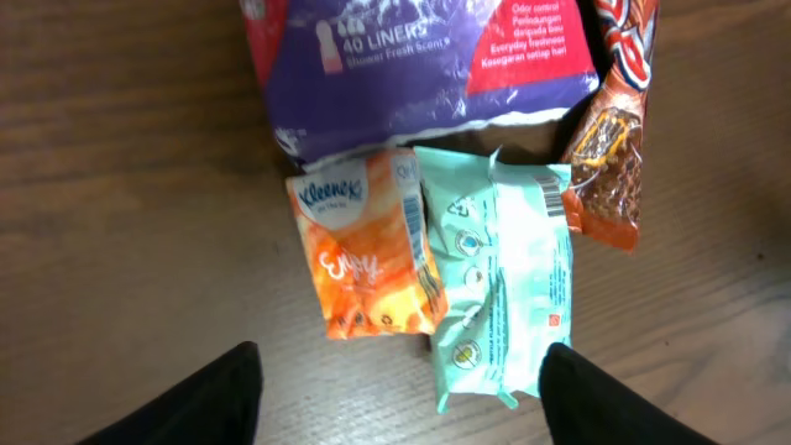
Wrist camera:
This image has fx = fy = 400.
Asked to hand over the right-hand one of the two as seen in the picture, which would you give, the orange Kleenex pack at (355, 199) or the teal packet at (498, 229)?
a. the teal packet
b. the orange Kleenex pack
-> a.
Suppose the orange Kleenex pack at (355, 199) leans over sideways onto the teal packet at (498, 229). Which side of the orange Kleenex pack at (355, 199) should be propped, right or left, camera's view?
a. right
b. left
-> a.
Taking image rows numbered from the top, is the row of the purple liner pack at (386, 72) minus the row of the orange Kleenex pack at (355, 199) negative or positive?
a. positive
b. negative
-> b.
